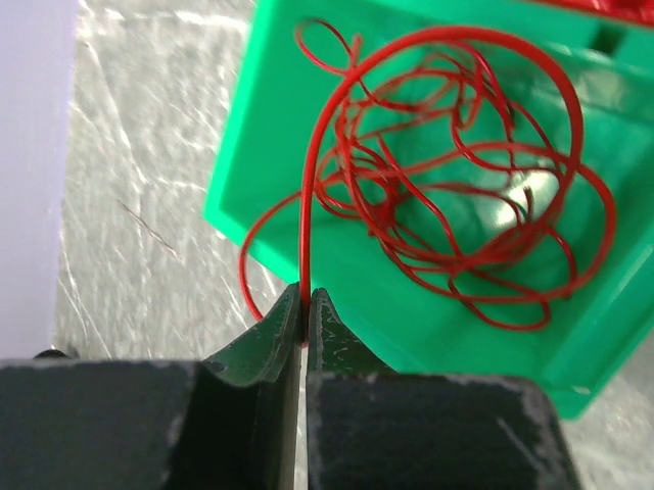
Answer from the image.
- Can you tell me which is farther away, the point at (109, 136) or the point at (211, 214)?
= point at (109, 136)
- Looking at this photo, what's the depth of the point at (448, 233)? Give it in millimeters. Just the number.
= 196
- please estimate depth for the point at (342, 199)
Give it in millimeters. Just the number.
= 214
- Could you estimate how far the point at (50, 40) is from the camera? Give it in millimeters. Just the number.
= 393
